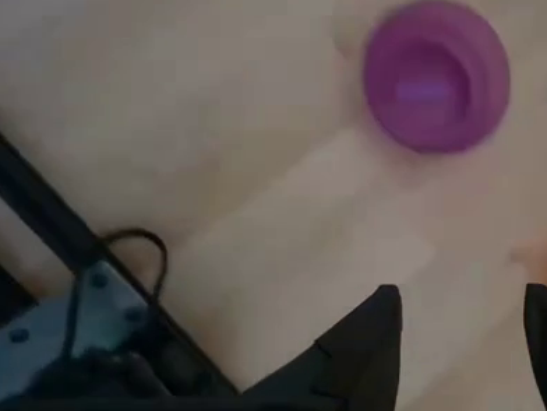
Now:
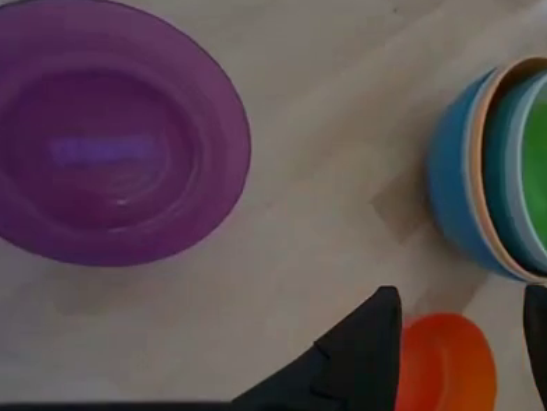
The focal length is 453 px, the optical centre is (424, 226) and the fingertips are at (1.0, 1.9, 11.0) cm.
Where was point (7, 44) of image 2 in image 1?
[396, 33]
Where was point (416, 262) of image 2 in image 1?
out of view
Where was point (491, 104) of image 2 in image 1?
out of view
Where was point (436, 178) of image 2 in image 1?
out of view
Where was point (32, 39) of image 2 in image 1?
[405, 29]
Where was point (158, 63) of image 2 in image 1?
[457, 37]
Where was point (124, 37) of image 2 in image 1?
[444, 22]
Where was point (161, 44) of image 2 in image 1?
[461, 24]
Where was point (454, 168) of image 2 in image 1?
out of view
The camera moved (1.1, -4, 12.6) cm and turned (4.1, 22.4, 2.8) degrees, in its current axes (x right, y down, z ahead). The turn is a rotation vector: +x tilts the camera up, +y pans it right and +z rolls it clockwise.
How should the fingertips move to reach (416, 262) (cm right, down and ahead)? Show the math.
Same point in image 1: out of view, so can't triangulate
Depth ~ 36.2 cm
Right of the camera = (x - centre x) * depth / focal length = (416 - 424) * 36.2 / 453 = -0.6 cm
Down from the camera = (y - centre y) * depth / focal length = (262 - 226) * 36.2 / 453 = 2.9 cm
From the fingertips = (right, down, depth) - fingertips = (-0.6, 2.9, 36.2) - (1.0, 1.9, 11.0) = (-1.6, 1.0, 25.2) cm
Would closing now pinch that exact spot? no
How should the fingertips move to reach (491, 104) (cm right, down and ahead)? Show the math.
Same point in image 1: out of view, so can't triangulate
Depth ~ 31.2 cm
Right of the camera = (x - centre x) * depth / focal length = (491 - 424) * 31.2 / 453 = 4.6 cm
Down from the camera = (y - centre y) * depth / focal length = (104 - 226) * 31.2 / 453 = -8.4 cm
From the fingertips = (right, down, depth) - fingertips = (4.6, -8.4, 31.2) - (1.0, 1.9, 11.0) = (3.6, -10.3, 20.2) cm
Would closing now pinch that exact spot? no
